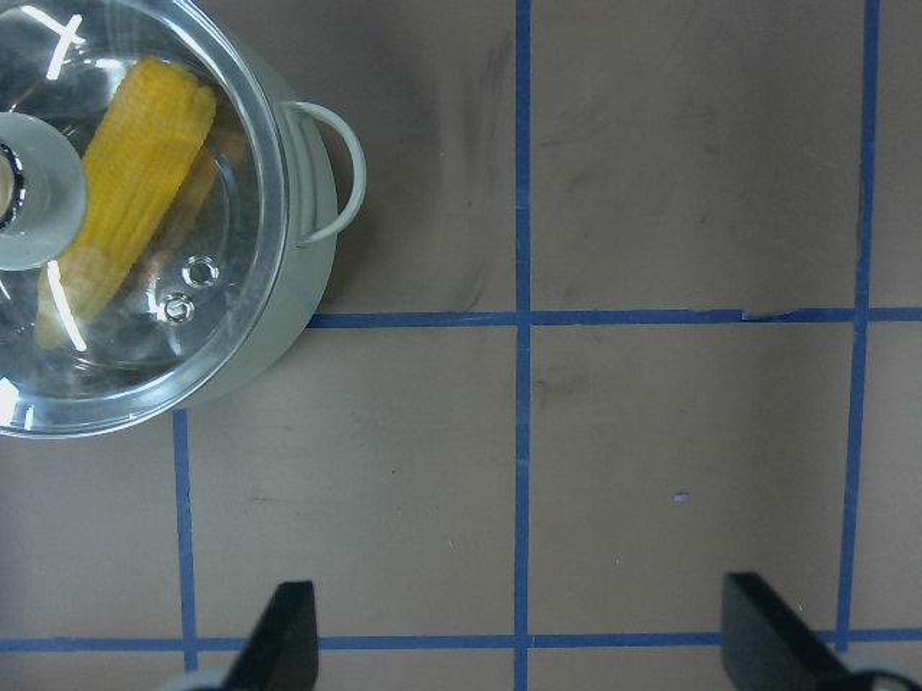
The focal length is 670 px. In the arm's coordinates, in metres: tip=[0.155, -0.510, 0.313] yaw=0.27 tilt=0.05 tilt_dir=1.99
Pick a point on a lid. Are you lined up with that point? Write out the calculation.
Lid: at (146, 202)
Where the gripper would land: (486, 408)
Offset right in the image ≈ -0.191 m
Offset up in the image ≈ 0.133 m
Image right, in the arm's axes = (cos(yaw), sin(yaw)) = (cos(0.27), sin(0.27)) = (0.964, 0.267)
Image up, in the arm's axes = (-sin(yaw), cos(yaw)) = (-0.267, 0.964)
Move = offset right · image right + offset up · image up = -0.191 · (0.964, 0.267) + 0.133 · (-0.267, 0.964) = (-0.220, 0.077) m
Target = tip + move = (0.155, -0.510) + (-0.220, 0.077) = (-0.065, -0.433) m
Length of the move = √((-0.220)² + 0.077²) = 0.233 m
Lined up (within 0.02 m)? 0.233 ≥ 0.02, so no
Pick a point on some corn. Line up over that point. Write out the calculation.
Corn: at (146, 144)
Where the gripper would land: (486, 408)
Offset right in the image ≈ -0.185 m
Offset up in the image ≈ 0.162 m
Image right, in the arm's axes = (cos(yaw), sin(yaw)) = (cos(0.27), sin(0.27)) = (0.964, 0.267)
Image up, in the arm's axes = (-sin(yaw), cos(yaw)) = (-0.267, 0.964)
Move = offset right · image right + offset up · image up = -0.185 · (0.964, 0.267) + 0.162 · (-0.267, 0.964) = (-0.222, 0.107) m
Target = tip + move = (0.155, -0.510) + (-0.222, 0.107) = (-0.067, -0.403) m
Length of the move = √((-0.222)² + 0.107²) = 0.246 m
Already lined up (within 0.02 m)? 0.246 ≥ 0.02, so no
